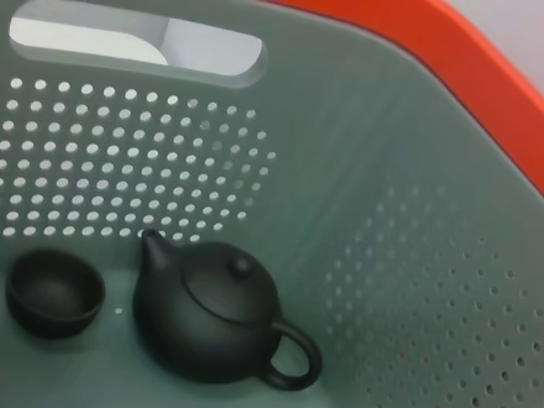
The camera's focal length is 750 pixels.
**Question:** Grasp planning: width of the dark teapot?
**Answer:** 8.2 cm

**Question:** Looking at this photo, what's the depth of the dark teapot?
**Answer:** 37.0 cm

